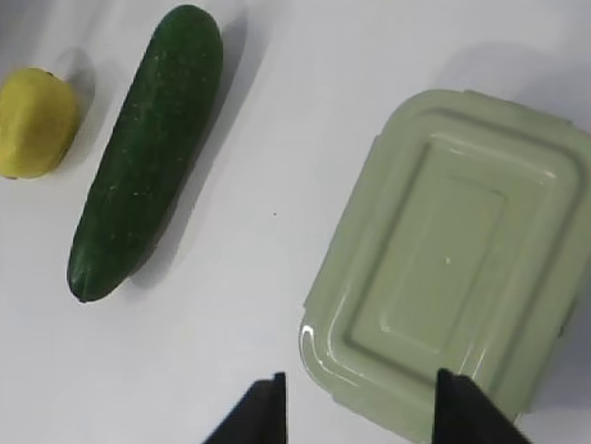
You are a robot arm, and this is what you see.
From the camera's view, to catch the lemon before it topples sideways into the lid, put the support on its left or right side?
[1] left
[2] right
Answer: 2
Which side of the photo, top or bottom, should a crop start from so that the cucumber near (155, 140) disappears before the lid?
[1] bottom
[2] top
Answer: 2
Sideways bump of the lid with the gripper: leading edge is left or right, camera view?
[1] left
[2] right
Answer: 2
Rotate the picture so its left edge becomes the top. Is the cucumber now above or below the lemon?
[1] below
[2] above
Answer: 1
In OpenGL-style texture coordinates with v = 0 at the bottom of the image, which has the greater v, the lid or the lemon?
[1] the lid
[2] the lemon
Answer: 2
